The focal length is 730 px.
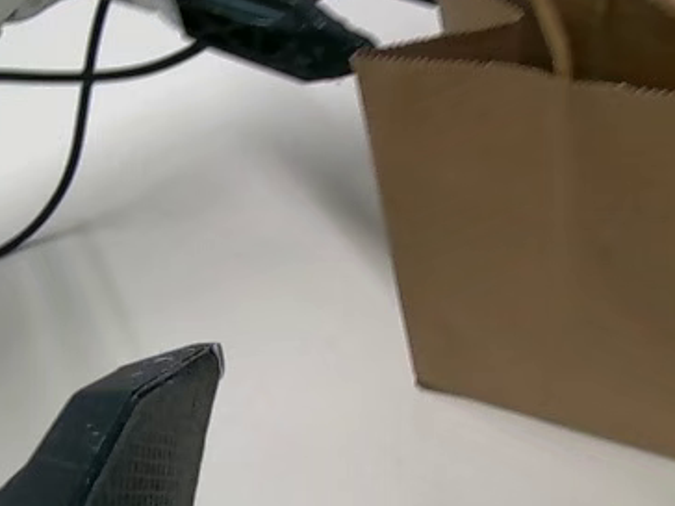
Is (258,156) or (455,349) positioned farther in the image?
(258,156)

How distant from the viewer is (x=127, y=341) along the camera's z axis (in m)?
0.342

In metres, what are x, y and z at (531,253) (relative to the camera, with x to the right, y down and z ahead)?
(0.058, 0.000, 0.213)

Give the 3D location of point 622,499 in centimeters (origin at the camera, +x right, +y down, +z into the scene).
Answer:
(9.7, 8.4, 23.7)

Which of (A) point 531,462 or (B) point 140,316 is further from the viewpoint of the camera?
(B) point 140,316

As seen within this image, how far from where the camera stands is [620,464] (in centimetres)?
24.5

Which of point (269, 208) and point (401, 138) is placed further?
point (269, 208)

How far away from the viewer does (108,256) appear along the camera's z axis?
38.1 cm

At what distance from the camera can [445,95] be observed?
0.639ft

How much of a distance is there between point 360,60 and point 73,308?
0.226 m

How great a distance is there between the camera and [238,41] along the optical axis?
0.268 m

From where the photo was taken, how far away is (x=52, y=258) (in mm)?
389

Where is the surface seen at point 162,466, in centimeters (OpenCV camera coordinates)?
(-1.9, 2.3, 8.0)

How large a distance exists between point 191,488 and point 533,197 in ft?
0.454

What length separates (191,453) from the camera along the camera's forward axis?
0.299 ft

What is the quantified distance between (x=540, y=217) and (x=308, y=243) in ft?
0.547

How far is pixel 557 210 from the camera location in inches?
7.82

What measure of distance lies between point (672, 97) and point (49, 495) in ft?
0.496

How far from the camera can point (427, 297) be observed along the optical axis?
9.83 inches

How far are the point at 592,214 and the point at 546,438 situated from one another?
0.103 meters

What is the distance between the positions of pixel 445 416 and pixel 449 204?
0.097 metres
